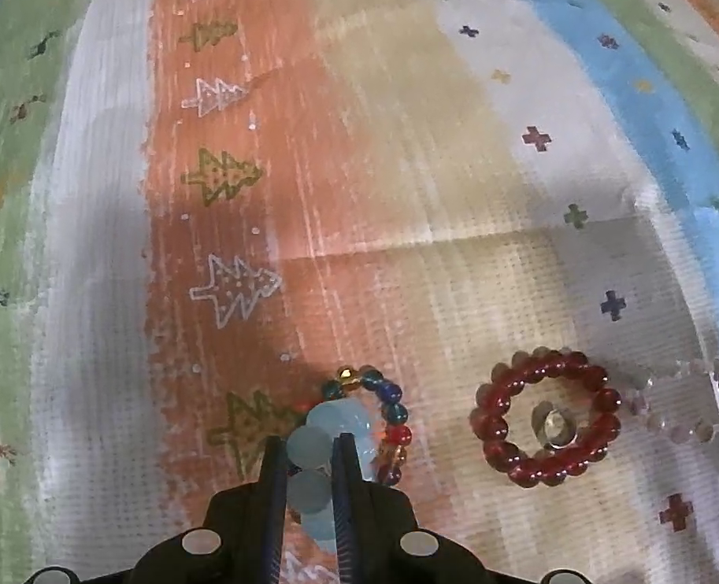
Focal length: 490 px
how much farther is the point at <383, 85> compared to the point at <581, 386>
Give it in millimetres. 72 mm.
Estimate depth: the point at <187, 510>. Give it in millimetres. 170 mm.
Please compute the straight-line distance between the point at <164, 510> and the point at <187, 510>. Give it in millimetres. 10 mm.
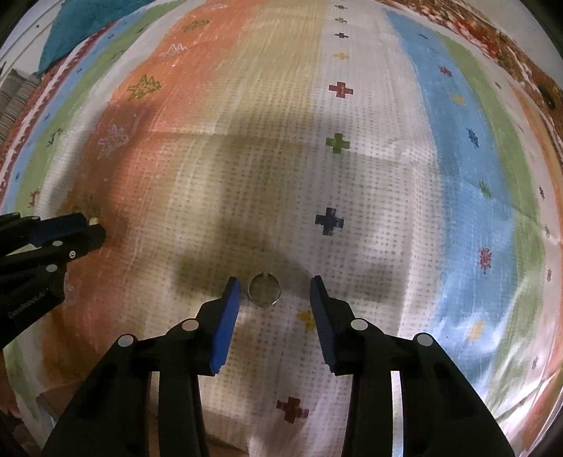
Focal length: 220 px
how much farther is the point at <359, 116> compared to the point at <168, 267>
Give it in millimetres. 23 mm.
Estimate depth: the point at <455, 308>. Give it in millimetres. 111 mm.
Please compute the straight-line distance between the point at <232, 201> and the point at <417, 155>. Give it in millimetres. 136 mm.
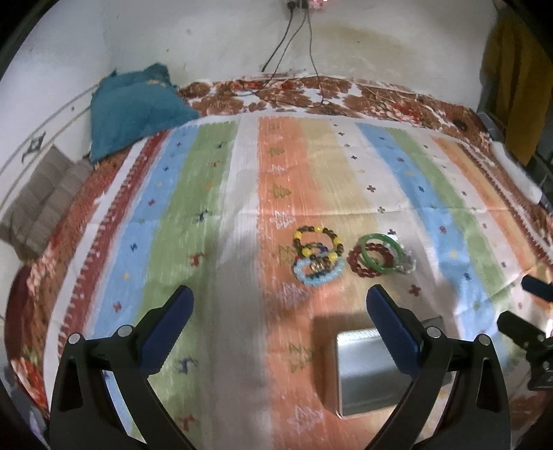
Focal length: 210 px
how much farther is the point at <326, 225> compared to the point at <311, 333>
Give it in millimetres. 111 mm.
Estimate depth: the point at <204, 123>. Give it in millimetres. 586 mm.
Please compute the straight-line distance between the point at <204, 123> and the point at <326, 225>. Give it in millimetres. 515 mm.
